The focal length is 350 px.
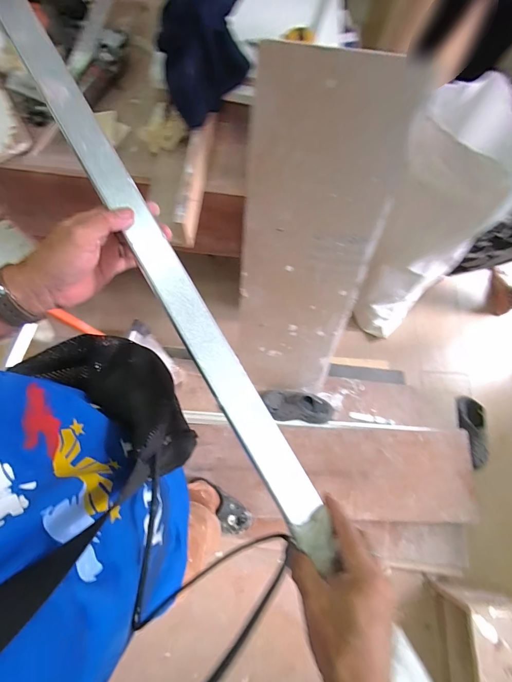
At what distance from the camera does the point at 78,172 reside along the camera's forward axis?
0.804m

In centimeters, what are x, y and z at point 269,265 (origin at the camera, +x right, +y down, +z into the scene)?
(3.5, -20.3, 93.2)

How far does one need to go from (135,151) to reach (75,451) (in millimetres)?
772

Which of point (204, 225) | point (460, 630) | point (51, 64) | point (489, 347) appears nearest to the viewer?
point (51, 64)

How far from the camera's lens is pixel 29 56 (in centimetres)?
36.1

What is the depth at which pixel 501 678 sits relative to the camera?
3.098 ft

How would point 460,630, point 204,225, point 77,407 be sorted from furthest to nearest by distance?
1. point 460,630
2. point 204,225
3. point 77,407

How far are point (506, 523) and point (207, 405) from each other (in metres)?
1.510

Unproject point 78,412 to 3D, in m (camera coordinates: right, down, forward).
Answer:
(-0.154, 0.062, 0.300)

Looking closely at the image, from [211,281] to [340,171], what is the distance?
3.243ft

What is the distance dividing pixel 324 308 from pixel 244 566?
95.5 centimetres

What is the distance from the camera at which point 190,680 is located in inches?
43.65

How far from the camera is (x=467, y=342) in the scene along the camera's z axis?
1862 mm

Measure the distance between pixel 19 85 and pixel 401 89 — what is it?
829 millimetres

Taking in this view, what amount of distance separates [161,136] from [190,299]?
627 mm

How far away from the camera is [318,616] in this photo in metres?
0.258

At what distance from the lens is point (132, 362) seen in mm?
406

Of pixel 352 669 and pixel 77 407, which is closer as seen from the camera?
pixel 352 669

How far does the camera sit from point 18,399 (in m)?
0.234

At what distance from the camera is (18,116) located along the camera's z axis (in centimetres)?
81.3

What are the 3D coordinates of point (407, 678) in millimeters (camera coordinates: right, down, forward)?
(130, 289, 295)

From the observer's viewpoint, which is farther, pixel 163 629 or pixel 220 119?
pixel 163 629
